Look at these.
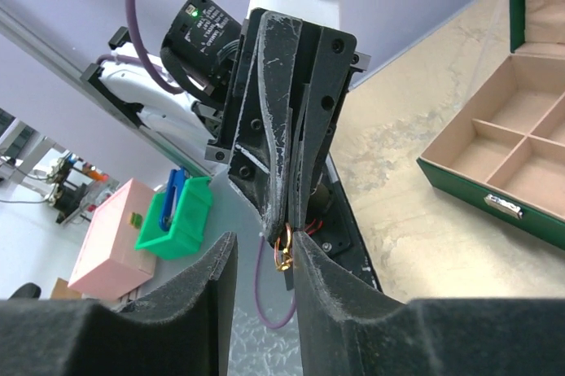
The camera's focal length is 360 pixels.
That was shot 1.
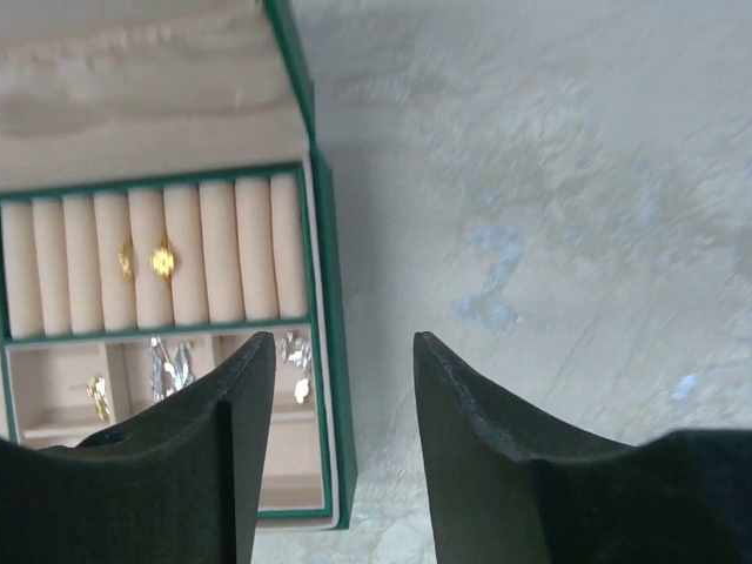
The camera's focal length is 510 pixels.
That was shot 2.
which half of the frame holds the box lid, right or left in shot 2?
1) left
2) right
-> 1) left
